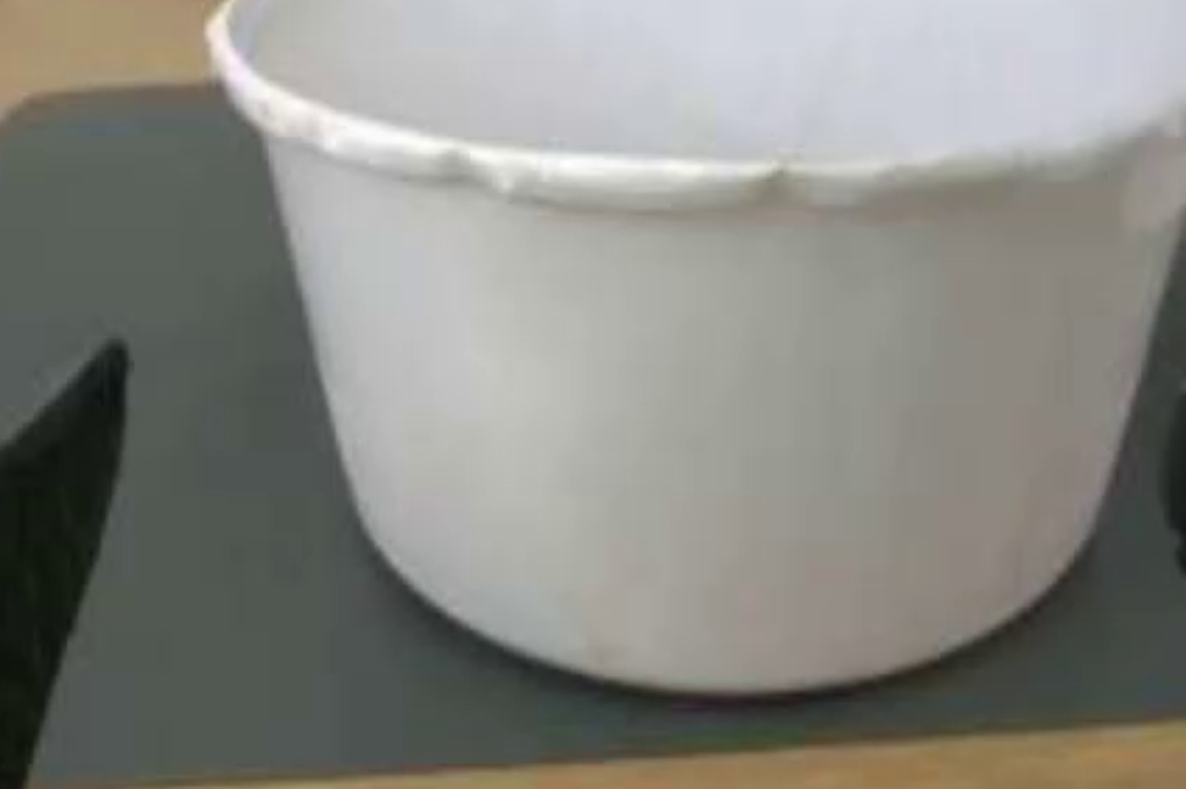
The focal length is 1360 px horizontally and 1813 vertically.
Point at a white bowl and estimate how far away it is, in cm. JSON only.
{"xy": [737, 194], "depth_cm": 22.6}
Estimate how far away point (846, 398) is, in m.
0.249
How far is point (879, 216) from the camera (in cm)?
23.1
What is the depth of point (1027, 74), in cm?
34.7
